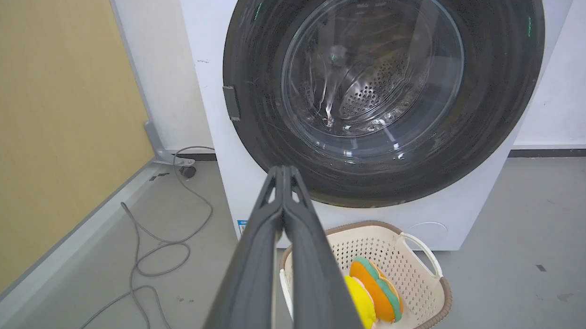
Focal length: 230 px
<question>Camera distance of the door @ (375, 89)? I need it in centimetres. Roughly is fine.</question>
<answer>The distance between the lens and the door @ (375, 89) is 45 cm.</answer>
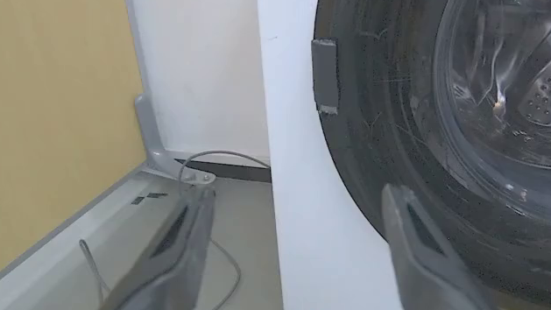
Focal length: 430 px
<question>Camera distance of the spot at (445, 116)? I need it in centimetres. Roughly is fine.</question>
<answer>The distance between the lens and the spot at (445, 116) is 39 cm.</answer>
